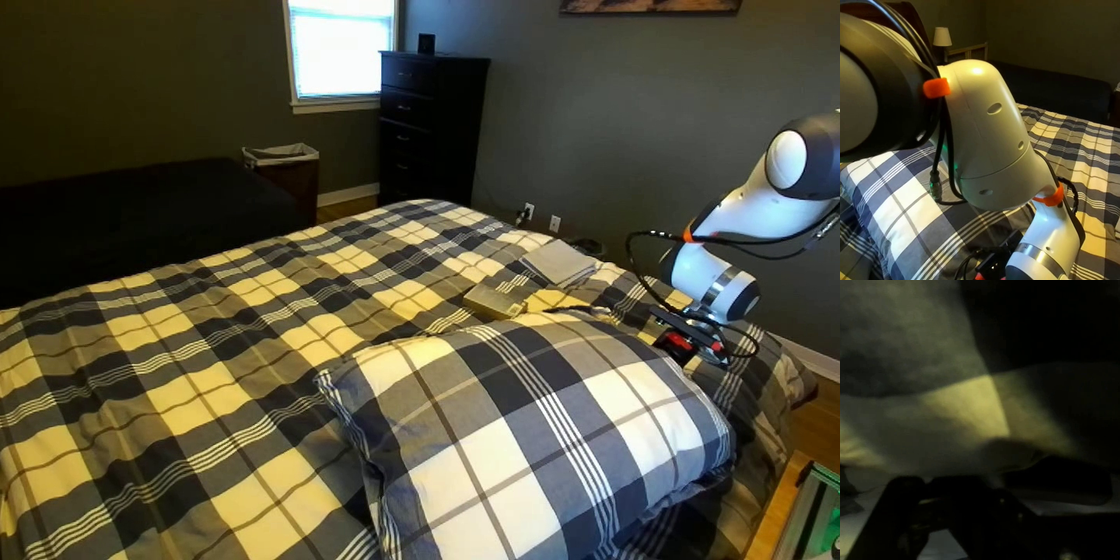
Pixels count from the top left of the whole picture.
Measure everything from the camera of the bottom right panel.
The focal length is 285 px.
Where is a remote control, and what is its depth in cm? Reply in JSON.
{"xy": [1063, 482], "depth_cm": 13.8}
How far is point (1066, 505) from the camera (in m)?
0.155
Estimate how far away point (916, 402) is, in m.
0.066
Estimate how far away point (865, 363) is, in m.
0.064
